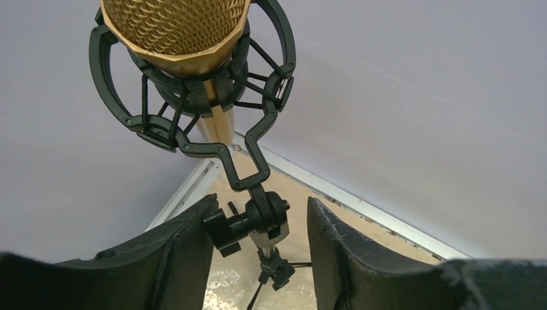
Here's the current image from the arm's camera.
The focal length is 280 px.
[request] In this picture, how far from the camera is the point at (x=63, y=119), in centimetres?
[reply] The camera is 25.0 cm from the point at (x=63, y=119).
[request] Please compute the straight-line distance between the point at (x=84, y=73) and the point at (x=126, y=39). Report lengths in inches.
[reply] My estimate is 8.0 in.
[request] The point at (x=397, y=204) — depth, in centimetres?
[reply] Roughly 41.5 cm.
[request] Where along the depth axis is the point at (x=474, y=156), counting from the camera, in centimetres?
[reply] Approximately 26.7 cm.
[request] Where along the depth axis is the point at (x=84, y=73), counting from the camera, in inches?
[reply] Its depth is about 9.7 in.
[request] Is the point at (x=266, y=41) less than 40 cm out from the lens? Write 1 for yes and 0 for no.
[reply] 1
